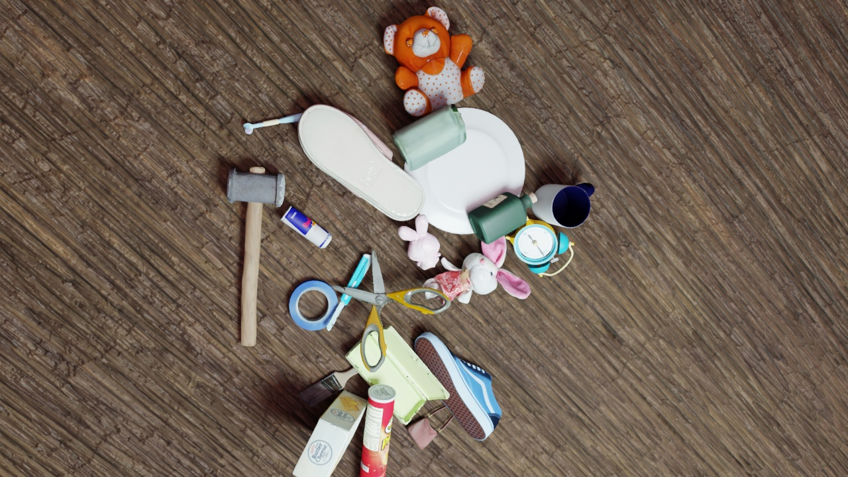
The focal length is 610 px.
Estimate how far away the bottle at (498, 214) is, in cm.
115.9
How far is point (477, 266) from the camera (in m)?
1.119
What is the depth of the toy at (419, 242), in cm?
114.3
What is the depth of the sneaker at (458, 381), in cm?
120.3
